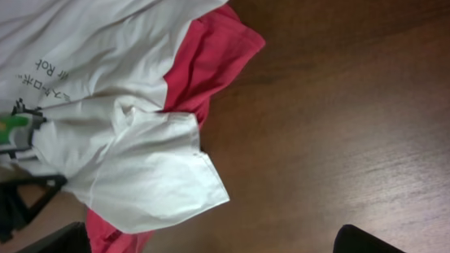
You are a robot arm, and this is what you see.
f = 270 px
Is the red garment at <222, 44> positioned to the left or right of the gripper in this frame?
Right
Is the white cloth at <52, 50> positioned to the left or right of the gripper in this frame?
Left
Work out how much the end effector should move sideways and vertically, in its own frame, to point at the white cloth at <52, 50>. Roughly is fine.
Left 22 centimeters; up 3 centimeters
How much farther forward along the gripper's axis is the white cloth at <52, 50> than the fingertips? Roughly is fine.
31 centimeters
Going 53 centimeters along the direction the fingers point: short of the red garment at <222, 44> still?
No
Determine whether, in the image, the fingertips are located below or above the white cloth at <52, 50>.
Below
